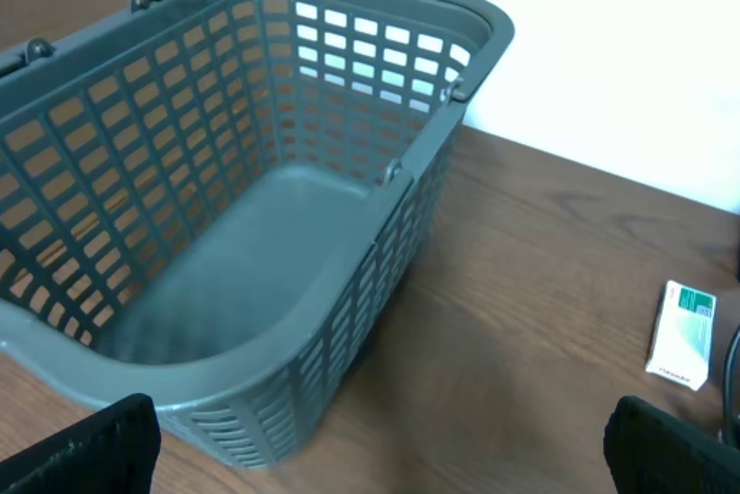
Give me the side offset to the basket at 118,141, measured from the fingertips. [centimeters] left: 22.6
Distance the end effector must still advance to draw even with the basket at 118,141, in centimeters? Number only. 33.3
